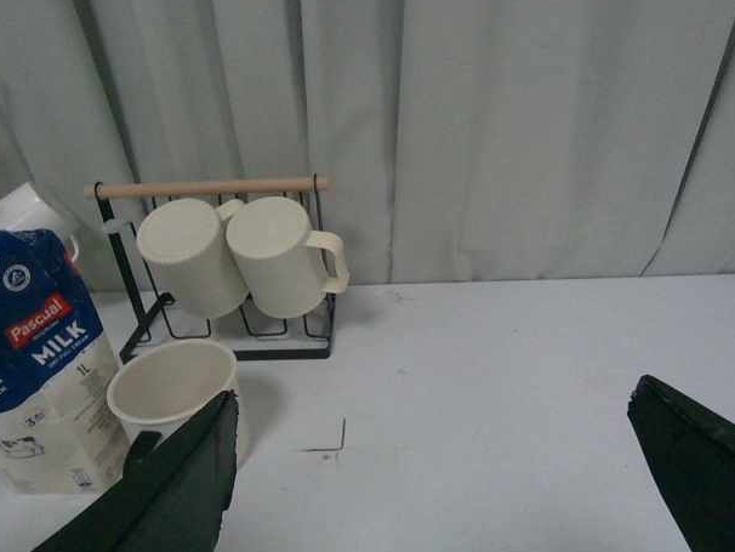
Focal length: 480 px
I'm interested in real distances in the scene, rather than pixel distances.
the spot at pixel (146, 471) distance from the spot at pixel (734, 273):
77.1 centimetres.
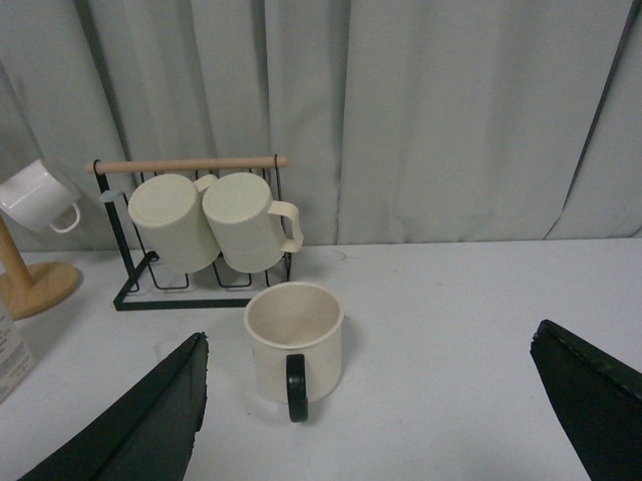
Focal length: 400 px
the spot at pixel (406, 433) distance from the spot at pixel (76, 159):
53.2 centimetres.
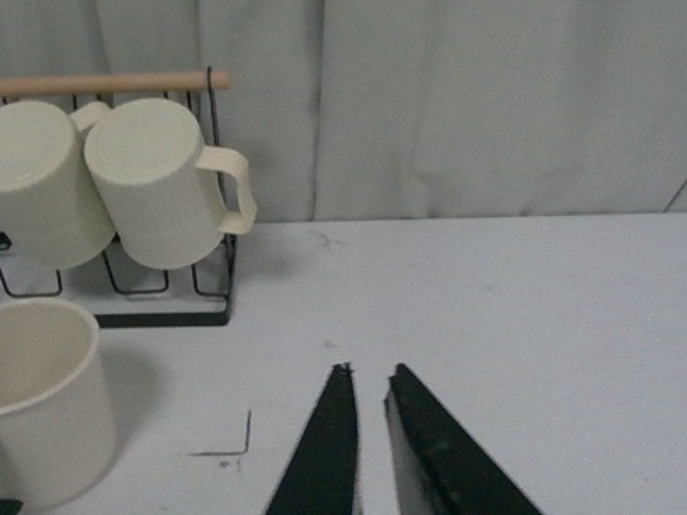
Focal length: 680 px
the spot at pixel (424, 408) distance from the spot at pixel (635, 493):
36.9 centimetres.
